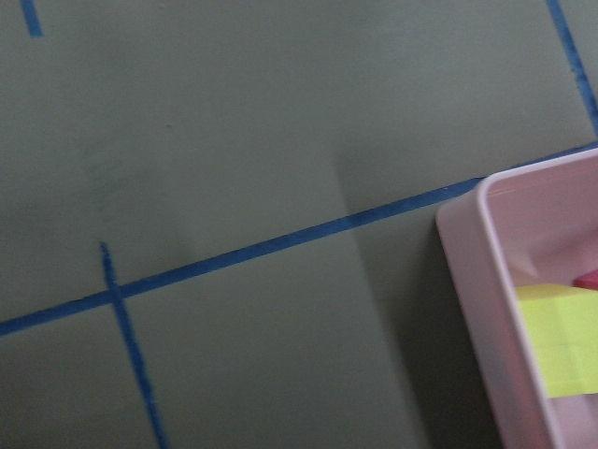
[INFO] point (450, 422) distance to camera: 32.8 centimetres.
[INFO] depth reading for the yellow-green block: 30.2 centimetres.
